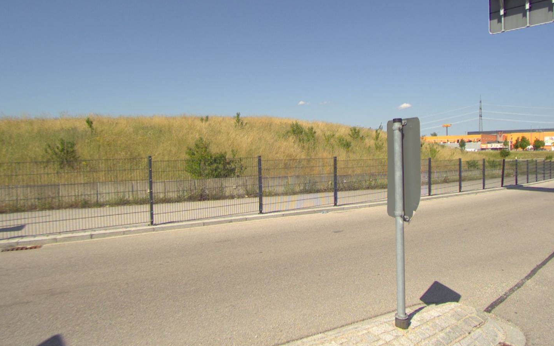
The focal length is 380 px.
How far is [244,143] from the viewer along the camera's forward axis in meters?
23.0

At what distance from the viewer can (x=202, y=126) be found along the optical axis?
80.6ft

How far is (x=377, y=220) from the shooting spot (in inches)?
338

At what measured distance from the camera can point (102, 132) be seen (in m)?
18.6

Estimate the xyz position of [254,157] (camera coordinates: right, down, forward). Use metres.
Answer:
(-1.22, -0.83, 21.18)

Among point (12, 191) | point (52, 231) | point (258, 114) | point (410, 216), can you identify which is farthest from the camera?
point (258, 114)

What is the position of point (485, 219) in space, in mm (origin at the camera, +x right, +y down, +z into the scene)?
(4910, 1055, 9031)

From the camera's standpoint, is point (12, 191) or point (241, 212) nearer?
point (241, 212)

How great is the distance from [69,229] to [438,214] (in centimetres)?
838

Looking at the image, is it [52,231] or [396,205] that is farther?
[396,205]

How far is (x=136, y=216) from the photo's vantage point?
943cm

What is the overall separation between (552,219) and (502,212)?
1.16m

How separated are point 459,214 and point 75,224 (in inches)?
354

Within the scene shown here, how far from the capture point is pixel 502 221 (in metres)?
8.87

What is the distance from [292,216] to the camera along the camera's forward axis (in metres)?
9.04

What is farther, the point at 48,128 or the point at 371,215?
the point at 48,128

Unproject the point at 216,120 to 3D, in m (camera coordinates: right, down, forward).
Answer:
(-4.88, -4.11, 31.19)

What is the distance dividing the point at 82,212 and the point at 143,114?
52.6 ft

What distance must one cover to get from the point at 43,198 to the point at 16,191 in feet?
2.22

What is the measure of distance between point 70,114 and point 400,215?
22.7m

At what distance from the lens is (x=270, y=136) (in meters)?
25.6

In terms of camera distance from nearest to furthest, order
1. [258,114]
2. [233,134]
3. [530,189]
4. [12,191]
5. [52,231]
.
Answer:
[52,231], [12,191], [530,189], [233,134], [258,114]

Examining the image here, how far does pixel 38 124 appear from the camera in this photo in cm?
2016
